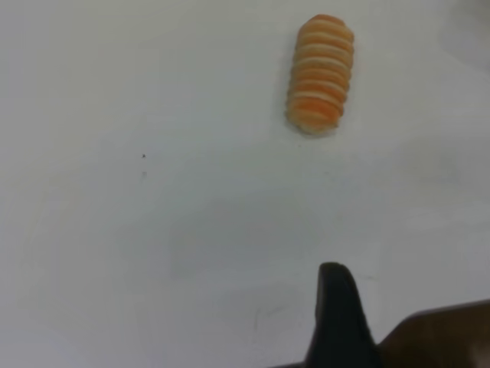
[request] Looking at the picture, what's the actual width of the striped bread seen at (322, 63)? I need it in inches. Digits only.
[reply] 2.2
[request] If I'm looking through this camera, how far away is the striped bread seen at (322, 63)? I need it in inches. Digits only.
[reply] 17.7
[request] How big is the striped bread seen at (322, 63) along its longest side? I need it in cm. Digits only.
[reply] 11.6
